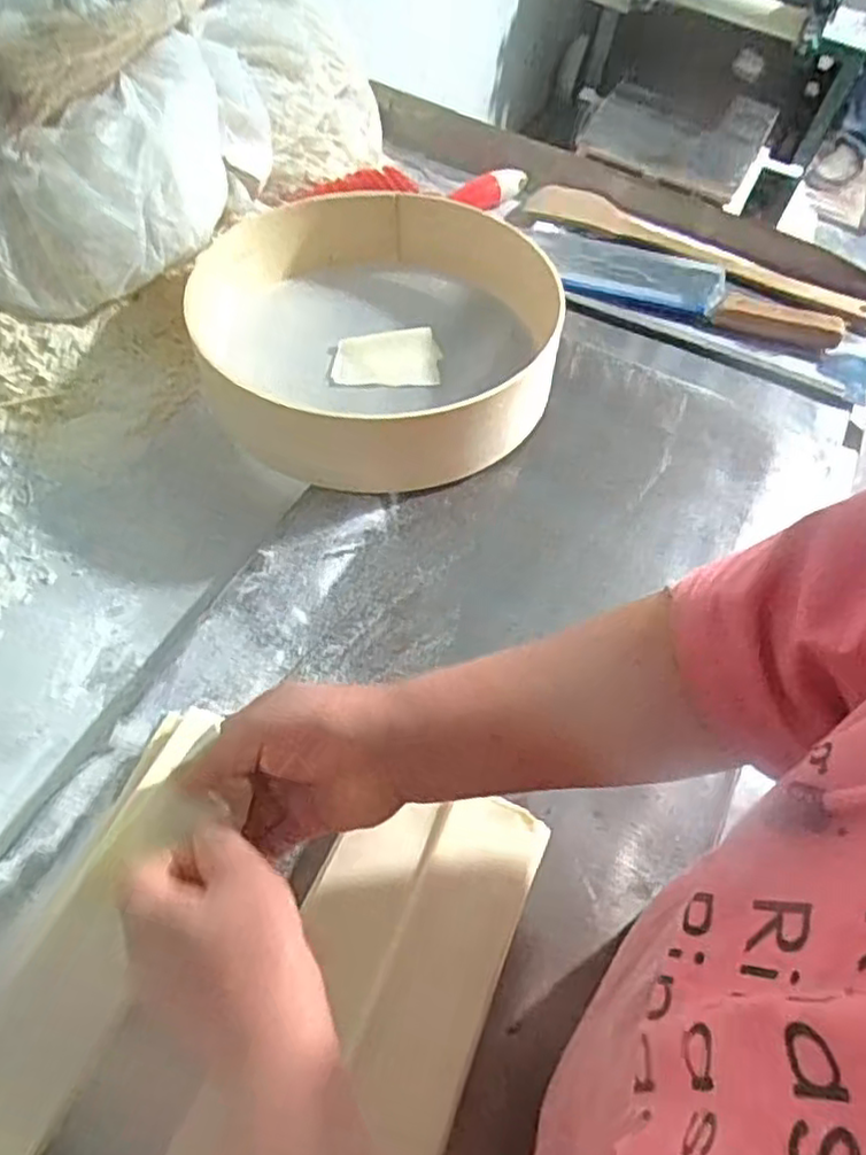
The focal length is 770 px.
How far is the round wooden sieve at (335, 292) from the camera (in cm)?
64.9
